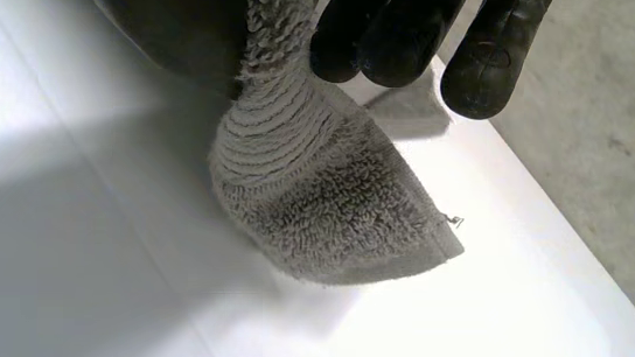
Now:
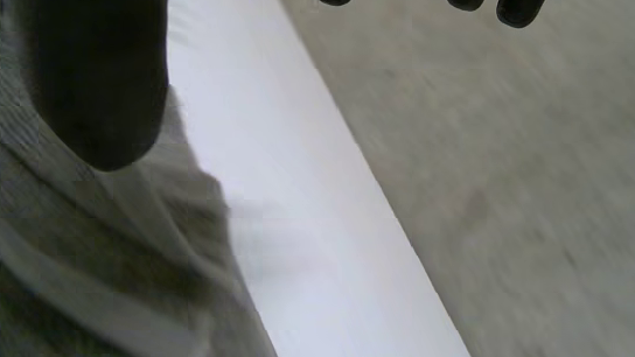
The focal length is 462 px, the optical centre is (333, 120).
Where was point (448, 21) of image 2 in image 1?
out of view
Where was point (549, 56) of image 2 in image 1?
out of view
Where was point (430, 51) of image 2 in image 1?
out of view
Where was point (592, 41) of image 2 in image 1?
out of view
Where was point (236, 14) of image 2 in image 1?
out of view
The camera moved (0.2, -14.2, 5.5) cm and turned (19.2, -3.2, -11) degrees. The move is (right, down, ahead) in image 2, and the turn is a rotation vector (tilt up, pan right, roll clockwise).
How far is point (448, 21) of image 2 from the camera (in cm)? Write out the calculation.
In image 1: out of view, so can't triangulate
Depth by eye ~ 67.9 cm
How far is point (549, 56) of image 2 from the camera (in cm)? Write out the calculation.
In image 1: out of view, so can't triangulate
Depth by eye ~ 59.7 cm
